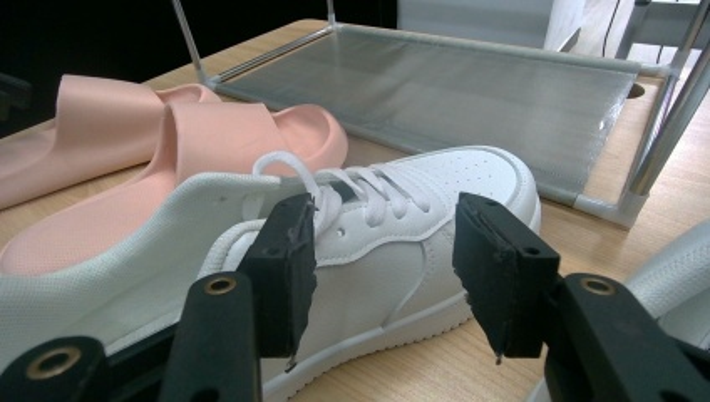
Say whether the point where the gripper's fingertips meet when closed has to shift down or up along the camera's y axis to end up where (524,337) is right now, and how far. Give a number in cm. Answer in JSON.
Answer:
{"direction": "down", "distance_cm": 2.2}

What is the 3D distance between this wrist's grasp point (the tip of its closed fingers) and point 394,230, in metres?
0.041

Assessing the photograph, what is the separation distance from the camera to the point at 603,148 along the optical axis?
0.303 meters

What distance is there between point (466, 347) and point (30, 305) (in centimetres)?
19.2

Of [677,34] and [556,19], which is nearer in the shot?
[677,34]

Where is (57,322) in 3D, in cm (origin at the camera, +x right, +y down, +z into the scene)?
(-12.4, 5.1, 15.1)

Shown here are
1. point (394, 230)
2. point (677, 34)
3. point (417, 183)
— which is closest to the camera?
point (394, 230)

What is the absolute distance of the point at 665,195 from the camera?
0.255m

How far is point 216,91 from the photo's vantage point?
46.8cm

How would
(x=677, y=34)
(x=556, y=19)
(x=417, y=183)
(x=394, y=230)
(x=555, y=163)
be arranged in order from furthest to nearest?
(x=556, y=19) → (x=677, y=34) → (x=555, y=163) → (x=417, y=183) → (x=394, y=230)

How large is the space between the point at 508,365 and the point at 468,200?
125 mm

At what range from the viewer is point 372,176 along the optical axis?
0.591ft

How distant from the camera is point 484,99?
0.379m

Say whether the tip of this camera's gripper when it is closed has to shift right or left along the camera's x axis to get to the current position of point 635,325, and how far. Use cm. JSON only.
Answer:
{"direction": "right", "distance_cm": 3.5}

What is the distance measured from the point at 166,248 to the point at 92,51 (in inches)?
42.54

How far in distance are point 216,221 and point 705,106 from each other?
1.414ft

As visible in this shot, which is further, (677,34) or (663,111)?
(677,34)

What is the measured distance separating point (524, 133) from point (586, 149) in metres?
0.051

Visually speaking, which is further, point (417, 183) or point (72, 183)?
point (72, 183)

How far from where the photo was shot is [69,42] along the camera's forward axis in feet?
2.987

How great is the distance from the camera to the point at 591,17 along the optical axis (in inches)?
88.46

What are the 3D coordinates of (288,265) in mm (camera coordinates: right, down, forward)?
(-13, 13, 72)

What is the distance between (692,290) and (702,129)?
0.955 ft

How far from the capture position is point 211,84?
473 millimetres

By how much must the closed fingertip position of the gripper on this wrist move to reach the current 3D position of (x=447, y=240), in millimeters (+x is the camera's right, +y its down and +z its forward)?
(34, 12, 52)

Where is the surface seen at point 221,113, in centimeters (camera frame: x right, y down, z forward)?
(-9.5, -6.3, 26.2)

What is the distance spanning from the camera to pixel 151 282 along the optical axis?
17.1 cm
